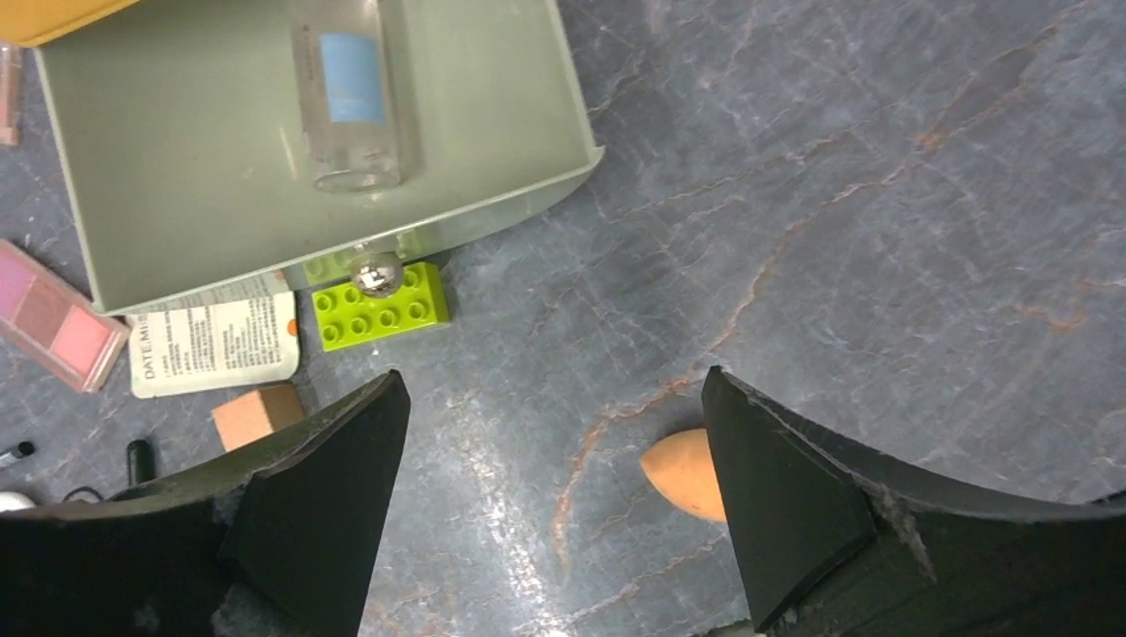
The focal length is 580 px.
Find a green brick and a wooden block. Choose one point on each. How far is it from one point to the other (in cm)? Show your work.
Green brick: at (357, 319), depth ≈ 28.6 cm
Wooden block: at (263, 410), depth ≈ 28.8 cm
Offset in the image plane ≈ 6.7 cm
Depth offset = 28.8 - 28.6 = 0.2 cm
Total distance = √(offset in the image plane² + depth offset²) = √(6.7² + 0.2²) = 6.7 cm
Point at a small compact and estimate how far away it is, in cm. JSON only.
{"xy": [72, 339], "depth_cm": 33.0}
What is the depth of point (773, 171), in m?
0.275
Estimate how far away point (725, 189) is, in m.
0.279
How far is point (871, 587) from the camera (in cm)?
7.0
